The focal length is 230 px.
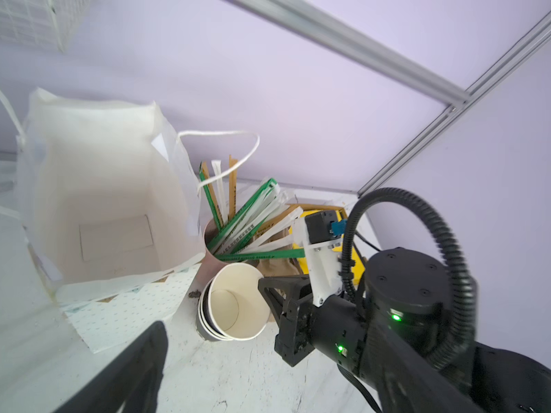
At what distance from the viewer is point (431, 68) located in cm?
52.4

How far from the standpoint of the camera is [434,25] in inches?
17.57

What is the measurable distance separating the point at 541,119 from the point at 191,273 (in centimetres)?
75.6

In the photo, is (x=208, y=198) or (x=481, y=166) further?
(x=481, y=166)

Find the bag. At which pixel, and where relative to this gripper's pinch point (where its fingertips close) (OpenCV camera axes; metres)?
(96,161), offset (-0.250, -0.110, 0.228)

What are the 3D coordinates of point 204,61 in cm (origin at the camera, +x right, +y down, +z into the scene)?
(-12.5, -23.8, 40.1)

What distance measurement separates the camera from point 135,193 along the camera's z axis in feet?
1.359

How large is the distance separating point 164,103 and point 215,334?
0.396 meters

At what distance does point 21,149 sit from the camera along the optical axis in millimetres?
195

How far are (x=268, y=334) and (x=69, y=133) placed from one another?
1.449 ft

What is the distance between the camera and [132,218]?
47.2cm

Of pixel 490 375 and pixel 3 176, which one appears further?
pixel 3 176

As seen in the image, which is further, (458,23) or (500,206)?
(500,206)

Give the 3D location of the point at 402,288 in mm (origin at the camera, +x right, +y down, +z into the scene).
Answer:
(90, 54, 166)

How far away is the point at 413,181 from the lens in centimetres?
74.8

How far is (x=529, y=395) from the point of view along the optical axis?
158mm

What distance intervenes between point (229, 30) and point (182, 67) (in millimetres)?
101

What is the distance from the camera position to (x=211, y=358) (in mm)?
403
